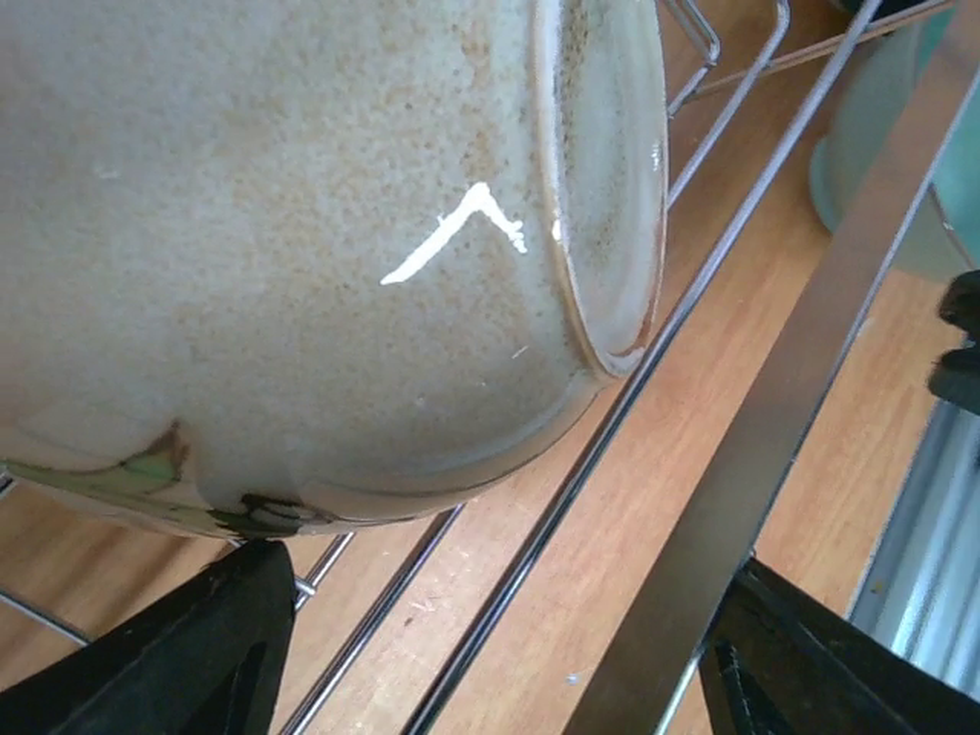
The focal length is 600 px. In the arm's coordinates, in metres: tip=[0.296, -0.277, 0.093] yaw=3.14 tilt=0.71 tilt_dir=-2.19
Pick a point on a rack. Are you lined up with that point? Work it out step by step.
Rack: at (760, 473)
Spot straight below the gripper: (359, 510)
Offset right in the picture ≈ 0.032 m
Offset up in the picture ≈ 0.017 m
Picture right, in the arm's axes = (cos(yaw), sin(yaw)) = (cos(3.14), sin(3.14)) = (-1.000, 0.002)
Picture up, in the arm's axes = (-sin(yaw), cos(yaw)) = (-0.002, -1.000)
Move = offset right · picture right + offset up · picture up = 0.032 · (-1.000, 0.002) + 0.017 · (-0.002, -1.000) = (-0.032, -0.017) m
New position = tip + move = (0.296, -0.277) + (-0.032, -0.017) = (0.264, -0.294) m
Distance to move = √((-0.032)² + (-0.017)²) = 0.036 m
Lined up (within 0.02 m)? 0.036 ≥ 0.02, so no
